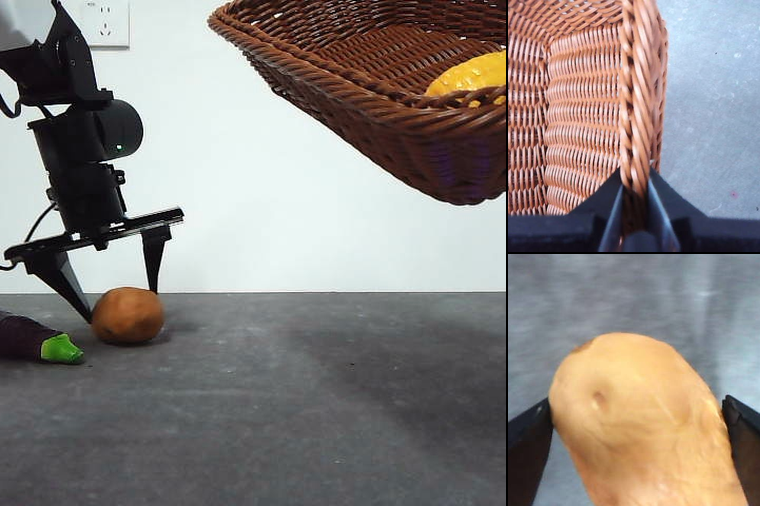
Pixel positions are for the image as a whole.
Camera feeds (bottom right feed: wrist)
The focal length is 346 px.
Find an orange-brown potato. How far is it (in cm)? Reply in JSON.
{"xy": [641, 436], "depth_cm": 10.5}
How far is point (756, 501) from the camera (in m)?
0.105
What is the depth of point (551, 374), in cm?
15.5
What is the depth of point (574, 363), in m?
0.117
